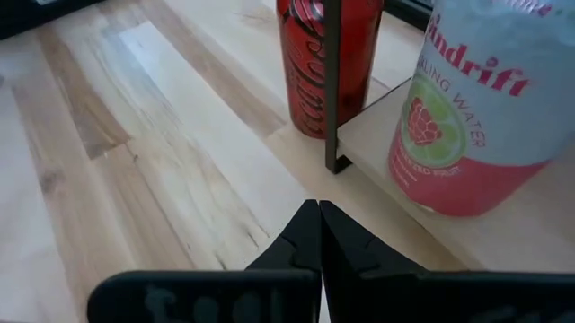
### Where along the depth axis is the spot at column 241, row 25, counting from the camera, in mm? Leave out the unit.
365

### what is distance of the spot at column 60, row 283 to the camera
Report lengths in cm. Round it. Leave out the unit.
21

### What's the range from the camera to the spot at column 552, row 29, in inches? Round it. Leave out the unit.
3

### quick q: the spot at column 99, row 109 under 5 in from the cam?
nope

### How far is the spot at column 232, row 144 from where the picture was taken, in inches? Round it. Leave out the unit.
10

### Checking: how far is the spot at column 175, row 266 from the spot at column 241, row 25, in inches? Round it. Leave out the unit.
12

